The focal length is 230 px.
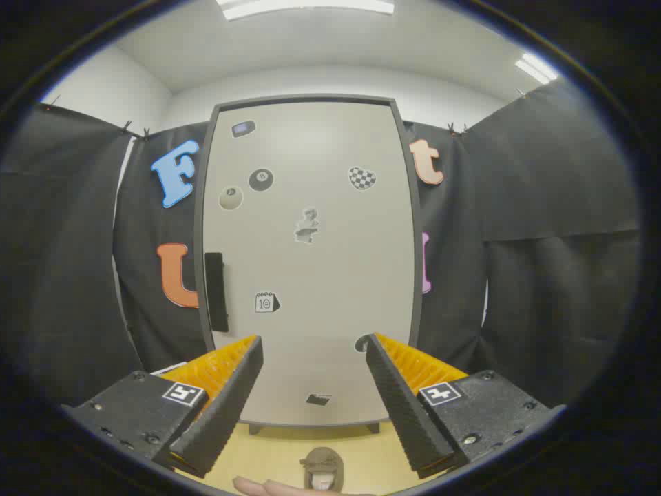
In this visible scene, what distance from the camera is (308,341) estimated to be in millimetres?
364

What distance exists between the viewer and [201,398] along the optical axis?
0.201 feet

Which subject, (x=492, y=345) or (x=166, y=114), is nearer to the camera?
(x=492, y=345)

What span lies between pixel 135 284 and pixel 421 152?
64.64 inches

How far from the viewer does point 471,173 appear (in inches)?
39.52

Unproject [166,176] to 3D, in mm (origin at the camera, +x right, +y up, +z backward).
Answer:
(-808, 427, -861)

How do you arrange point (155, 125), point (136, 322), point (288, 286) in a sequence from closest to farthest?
point (288, 286) < point (136, 322) < point (155, 125)

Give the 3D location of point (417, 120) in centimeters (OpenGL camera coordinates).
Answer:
(60.2, 98.0, -119.5)

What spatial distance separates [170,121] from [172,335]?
1707mm

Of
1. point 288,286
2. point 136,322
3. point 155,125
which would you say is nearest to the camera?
point 288,286

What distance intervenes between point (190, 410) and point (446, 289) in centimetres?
113.1

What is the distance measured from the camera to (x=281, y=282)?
36.7 cm

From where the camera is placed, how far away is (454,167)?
3.263 feet

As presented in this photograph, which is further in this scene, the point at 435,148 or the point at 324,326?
the point at 435,148

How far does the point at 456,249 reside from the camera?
985 mm

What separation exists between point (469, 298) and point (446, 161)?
81.3 centimetres

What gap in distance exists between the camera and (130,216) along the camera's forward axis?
0.833m

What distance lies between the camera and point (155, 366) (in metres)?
0.806

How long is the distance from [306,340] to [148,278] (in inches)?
38.50

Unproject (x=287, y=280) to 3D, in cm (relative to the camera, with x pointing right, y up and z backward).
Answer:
(-7.1, -6.3, -36.8)

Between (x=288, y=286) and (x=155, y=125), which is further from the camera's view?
(x=155, y=125)

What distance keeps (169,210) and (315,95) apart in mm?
904

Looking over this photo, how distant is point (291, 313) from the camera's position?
0.365 m
